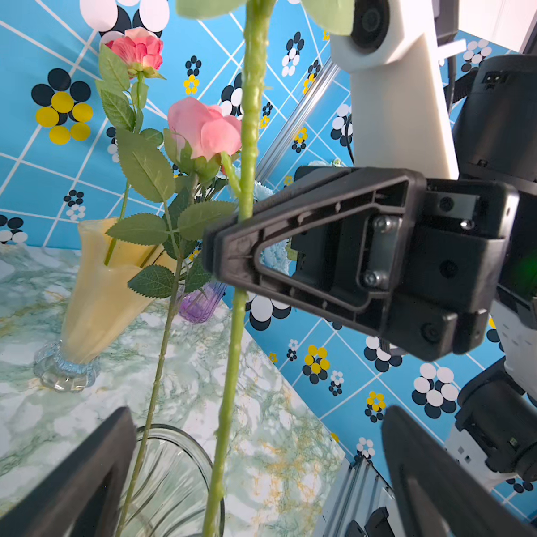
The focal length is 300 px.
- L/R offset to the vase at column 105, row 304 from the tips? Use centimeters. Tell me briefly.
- About 18.8 centimetres to the left.
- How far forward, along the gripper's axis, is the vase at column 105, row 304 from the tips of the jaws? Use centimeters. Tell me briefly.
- I'd say 25.1 centimetres.
